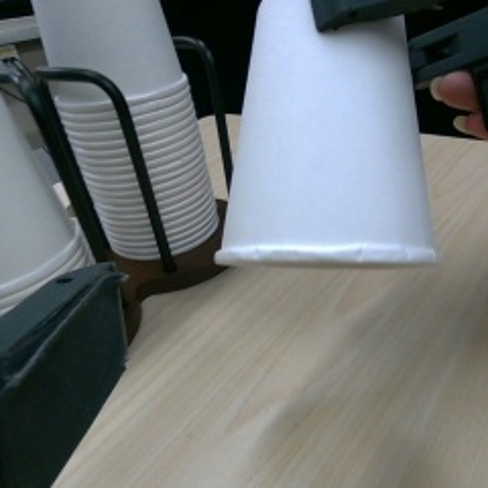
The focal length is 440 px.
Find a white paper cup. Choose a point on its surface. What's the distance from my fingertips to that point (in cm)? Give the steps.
Where the fingertips would meet: pixel (337, 269), depth ≈ 11.2 cm
White paper cup: pixel (328, 202), depth ≈ 12.4 cm
Forward = object depth - fingertip depth = 12.4 - 11.2 = 1.2 cm
Right of the fingertips ≈ -0.1 cm
Down from the fingertips ≈ -1.8 cm
Straight-line distance = √(forward² + right² + down²) = √(1.2² + (-0.1)² + (-1.8)²) = 2.2 cm
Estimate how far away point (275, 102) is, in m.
0.134
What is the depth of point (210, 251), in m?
0.282
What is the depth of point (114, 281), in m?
0.083
